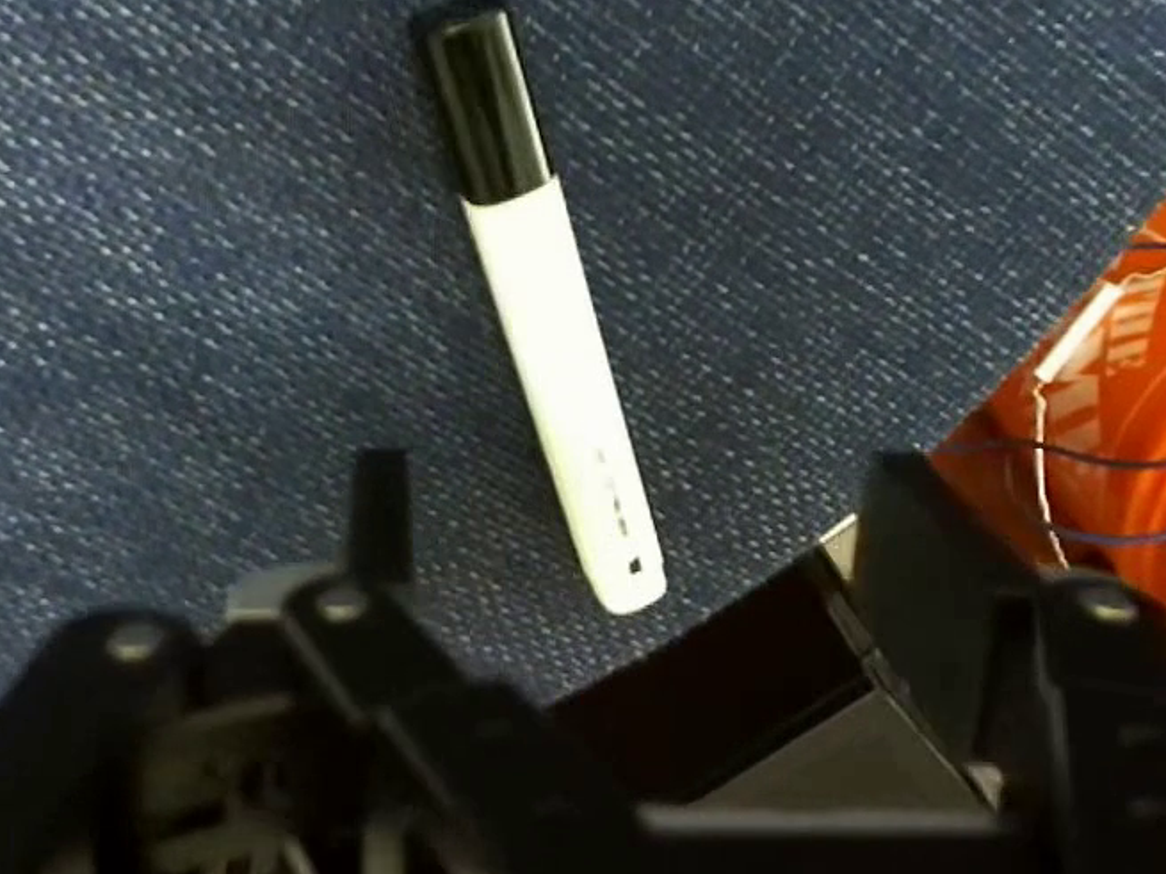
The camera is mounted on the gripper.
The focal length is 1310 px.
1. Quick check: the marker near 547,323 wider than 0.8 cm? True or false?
True.
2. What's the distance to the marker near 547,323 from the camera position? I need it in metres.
0.258
